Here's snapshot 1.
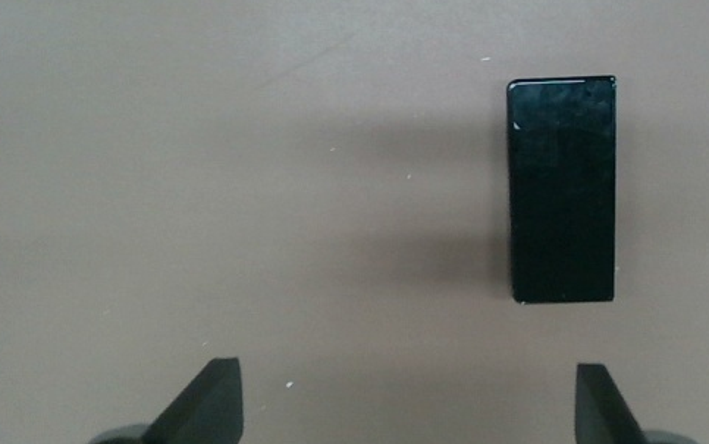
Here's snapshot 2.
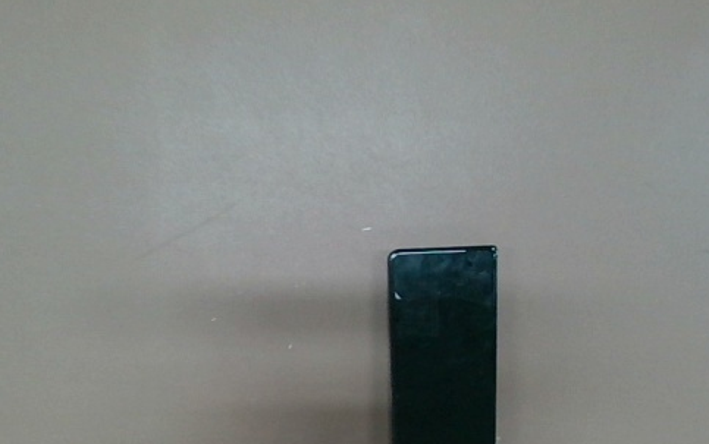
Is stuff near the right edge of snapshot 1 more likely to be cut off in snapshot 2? No
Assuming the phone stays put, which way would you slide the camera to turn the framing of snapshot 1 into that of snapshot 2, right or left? Right
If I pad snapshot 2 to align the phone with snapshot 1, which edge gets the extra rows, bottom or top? Bottom
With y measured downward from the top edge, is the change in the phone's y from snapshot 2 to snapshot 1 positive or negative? Negative
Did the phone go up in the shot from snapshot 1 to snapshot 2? No
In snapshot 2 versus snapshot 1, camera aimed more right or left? Right
